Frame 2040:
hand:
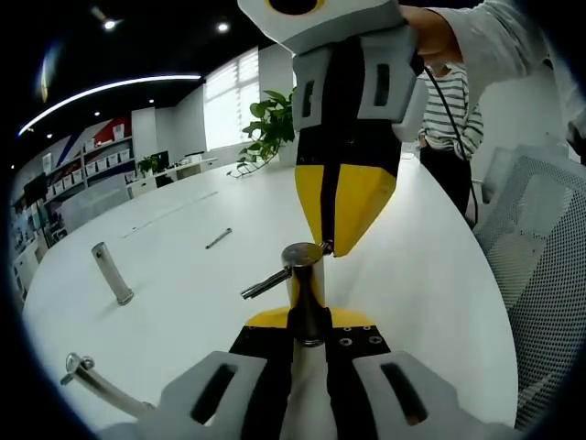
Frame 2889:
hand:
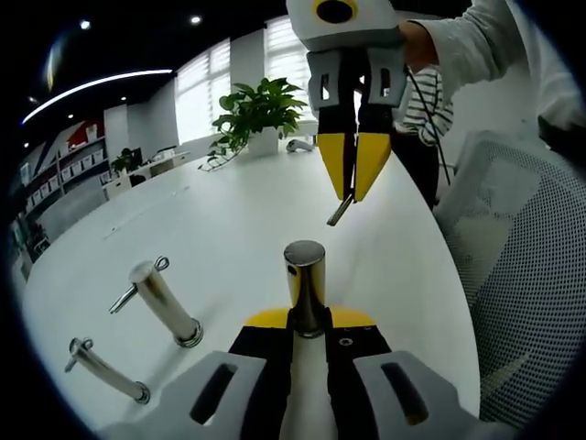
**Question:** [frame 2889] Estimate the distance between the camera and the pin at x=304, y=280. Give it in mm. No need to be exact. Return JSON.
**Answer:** {"value_mm": 90}

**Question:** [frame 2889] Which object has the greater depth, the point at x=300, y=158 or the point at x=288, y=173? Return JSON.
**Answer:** {"value": "point at x=300, y=158"}

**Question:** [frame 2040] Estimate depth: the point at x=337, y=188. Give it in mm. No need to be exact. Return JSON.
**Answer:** {"value_mm": 88}

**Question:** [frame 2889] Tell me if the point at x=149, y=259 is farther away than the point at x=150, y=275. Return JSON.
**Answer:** {"value": true}

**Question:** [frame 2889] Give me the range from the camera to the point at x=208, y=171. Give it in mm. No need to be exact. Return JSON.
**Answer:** {"value_mm": 629}

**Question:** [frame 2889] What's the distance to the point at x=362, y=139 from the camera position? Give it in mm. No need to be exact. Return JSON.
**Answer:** {"value_mm": 112}

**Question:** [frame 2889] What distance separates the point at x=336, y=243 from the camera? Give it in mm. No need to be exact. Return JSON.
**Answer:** {"value_mm": 205}

